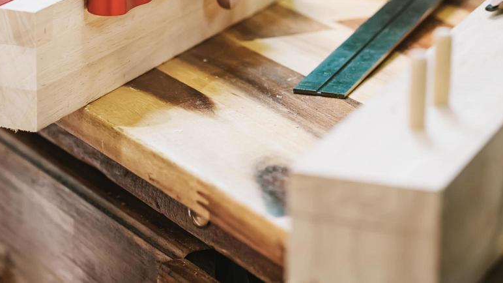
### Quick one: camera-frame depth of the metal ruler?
~98.1 centimeters

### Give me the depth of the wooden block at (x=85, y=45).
~85.5 centimeters

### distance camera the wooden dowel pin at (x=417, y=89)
~71.2 centimeters

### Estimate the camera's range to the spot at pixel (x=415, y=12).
~99.7 centimeters

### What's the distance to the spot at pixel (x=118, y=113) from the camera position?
~86.1 centimeters

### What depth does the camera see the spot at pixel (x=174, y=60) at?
~93.6 centimeters

